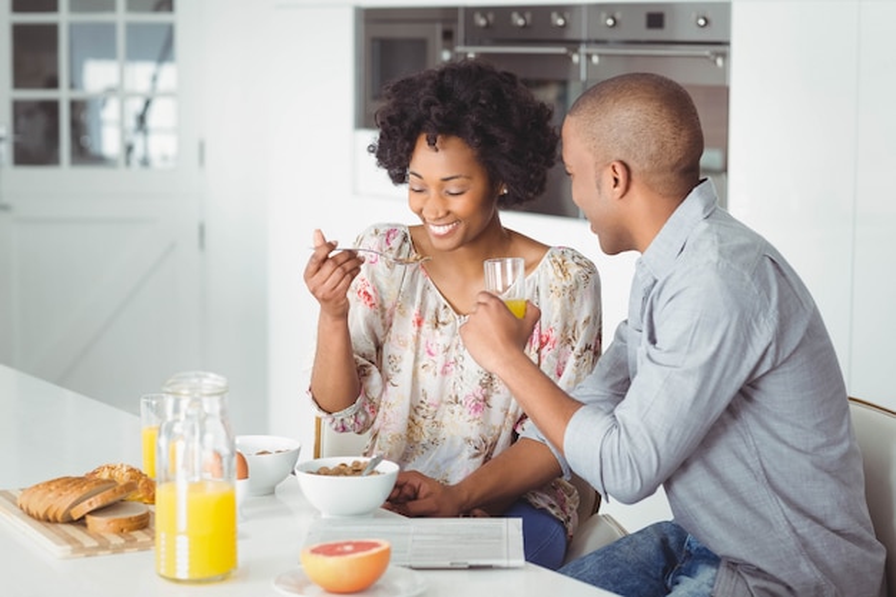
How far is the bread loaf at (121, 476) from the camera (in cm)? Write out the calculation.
Opposite edges: (95, 468), (154, 502)
Actual span ≈ 9.8 cm
Span in pixels = √((154 - 95)² + (502 - 468)²) = 68 px
Focal length ≈ 1800 px
Distance = focal length × actual span / span in pixels = 1800 × 9.8 / 68 = 259.4 cm
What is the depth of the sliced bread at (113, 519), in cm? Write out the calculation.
Opposite edges: (86, 525), (150, 511)
Actual span ≈ 8.8 cm
Span in pixels = √((150 - 86)² + (525 - 511)²) = 66 px
Distance = focal length × actual span / span in pixels = 1800 × 8.8 / 66 = 240.0 cm
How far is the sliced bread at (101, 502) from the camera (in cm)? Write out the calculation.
Opposite edges: (67, 512), (135, 483)
Actual span ≈ 9.9 cm
Span in pixels = √((135 - 67)² + (512 - 483)²) = 74 px
Distance = focal length × actual span / span in pixels = 1800 × 9.9 / 74 = 240.8 cm
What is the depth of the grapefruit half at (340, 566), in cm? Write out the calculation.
Opposite edges: (301, 565), (390, 558)
Actual span ≈ 10.7 cm
Span in pixels = √((390 - 301)² + (565 - 558)²) = 89 px
Distance = focal length × actual span / span in pixels = 1800 × 10.7 / 89 = 216.4 cm
